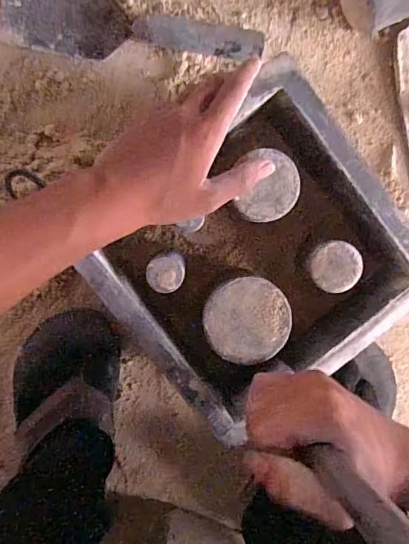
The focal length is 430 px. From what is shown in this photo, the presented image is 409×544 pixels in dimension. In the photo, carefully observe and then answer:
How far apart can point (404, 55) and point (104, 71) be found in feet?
1.047

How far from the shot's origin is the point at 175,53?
439mm

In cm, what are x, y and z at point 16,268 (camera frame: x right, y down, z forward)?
(-19.9, -0.4, 44.9)

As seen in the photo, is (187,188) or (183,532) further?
(183,532)

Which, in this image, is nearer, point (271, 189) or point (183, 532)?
point (271, 189)

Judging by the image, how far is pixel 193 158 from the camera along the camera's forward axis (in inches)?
12.04

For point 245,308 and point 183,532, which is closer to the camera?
point 245,308

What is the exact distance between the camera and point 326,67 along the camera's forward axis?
1.487 ft

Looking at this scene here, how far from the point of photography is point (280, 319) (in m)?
0.361

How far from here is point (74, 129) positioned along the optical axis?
445mm

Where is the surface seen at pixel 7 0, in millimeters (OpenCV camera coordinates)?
(-201, -278, 425)

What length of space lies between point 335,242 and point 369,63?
231mm

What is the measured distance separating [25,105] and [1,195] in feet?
0.333

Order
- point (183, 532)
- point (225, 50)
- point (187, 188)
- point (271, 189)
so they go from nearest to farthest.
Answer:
1. point (187, 188)
2. point (271, 189)
3. point (225, 50)
4. point (183, 532)

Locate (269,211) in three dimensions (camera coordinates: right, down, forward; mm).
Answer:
(54, -50, 350)

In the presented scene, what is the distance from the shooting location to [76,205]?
1.468ft

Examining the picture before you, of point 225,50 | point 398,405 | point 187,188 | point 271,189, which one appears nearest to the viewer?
point 187,188

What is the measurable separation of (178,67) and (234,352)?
0.984 ft

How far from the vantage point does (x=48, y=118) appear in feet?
1.455

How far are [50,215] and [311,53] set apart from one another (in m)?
0.327

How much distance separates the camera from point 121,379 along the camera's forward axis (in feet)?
1.583

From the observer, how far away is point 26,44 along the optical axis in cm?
43.4

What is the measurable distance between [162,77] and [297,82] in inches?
6.72
